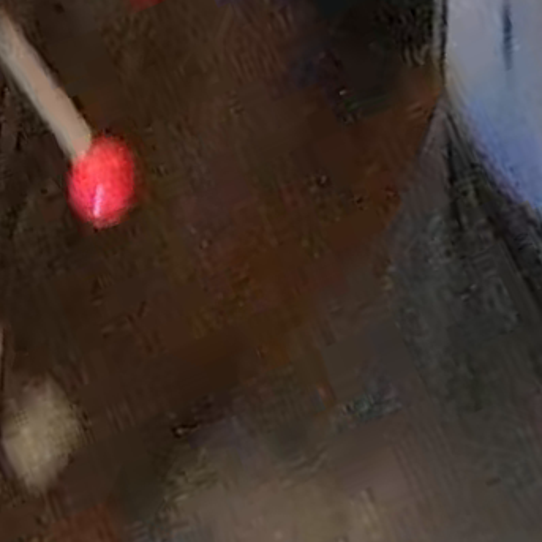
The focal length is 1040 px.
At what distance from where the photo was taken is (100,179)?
50.8cm

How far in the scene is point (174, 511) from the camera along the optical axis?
468mm

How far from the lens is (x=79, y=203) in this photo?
1.686 ft

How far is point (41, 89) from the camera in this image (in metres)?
0.52

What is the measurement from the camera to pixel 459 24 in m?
0.51

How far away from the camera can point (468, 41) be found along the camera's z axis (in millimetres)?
502
